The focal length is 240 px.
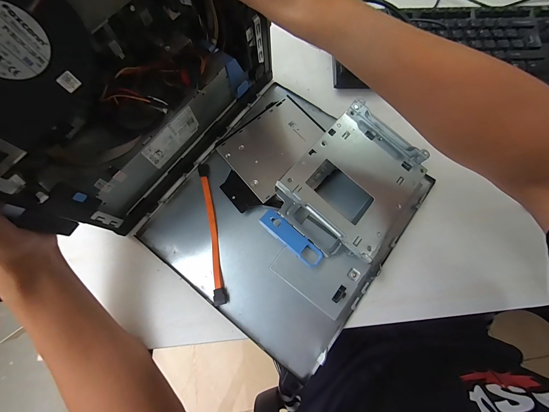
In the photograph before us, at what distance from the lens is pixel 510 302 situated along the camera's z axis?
0.858ft

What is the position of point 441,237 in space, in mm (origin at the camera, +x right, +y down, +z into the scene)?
(208, 39, 302)

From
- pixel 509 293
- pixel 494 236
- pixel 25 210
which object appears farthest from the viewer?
pixel 494 236

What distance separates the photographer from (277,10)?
170 mm

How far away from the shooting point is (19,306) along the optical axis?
20.5 centimetres

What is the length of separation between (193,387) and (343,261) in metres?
0.958

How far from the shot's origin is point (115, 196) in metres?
0.280

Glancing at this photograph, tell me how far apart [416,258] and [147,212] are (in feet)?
1.127

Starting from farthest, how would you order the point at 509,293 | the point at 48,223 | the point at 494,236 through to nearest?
1. the point at 494,236
2. the point at 509,293
3. the point at 48,223

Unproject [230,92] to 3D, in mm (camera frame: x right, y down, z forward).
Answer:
(-61, -157, 335)

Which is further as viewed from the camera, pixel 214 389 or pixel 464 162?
pixel 214 389

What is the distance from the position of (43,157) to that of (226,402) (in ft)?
3.358

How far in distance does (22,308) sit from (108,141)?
6.81 inches

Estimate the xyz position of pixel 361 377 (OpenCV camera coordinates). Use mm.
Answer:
(148, 290, 410)

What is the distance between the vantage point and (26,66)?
15.9 centimetres

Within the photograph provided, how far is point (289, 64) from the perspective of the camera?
37.6cm

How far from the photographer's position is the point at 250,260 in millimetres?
305

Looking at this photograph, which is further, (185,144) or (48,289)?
(185,144)

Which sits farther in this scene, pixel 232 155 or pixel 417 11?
pixel 417 11

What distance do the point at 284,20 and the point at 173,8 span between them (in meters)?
0.141

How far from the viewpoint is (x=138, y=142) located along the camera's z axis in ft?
0.881

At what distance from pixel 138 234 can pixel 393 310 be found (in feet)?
1.068

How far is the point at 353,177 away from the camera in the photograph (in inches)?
10.91
